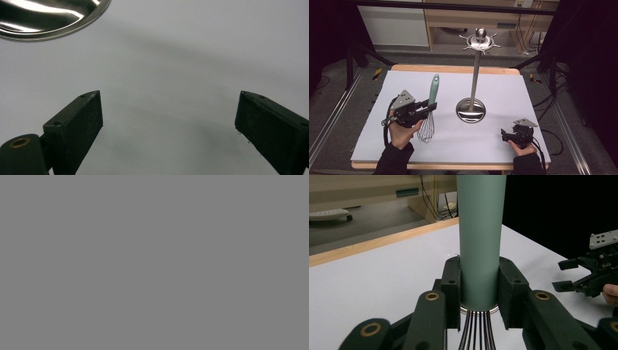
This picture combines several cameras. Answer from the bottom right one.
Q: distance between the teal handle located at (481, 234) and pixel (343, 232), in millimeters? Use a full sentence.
The actual distance between the teal handle located at (481, 234) and pixel (343, 232) is close to 1811 millimeters.

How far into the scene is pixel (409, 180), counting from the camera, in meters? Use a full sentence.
Along the camera's viewing axis, pixel (409, 180) is 1.382 meters out.

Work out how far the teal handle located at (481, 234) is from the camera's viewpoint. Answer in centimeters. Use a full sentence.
The distance between the lens and the teal handle located at (481, 234) is 8.0 centimeters.

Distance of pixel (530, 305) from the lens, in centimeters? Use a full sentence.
Pixel (530, 305) is at a depth of 6.9 centimeters.

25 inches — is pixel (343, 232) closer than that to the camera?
No

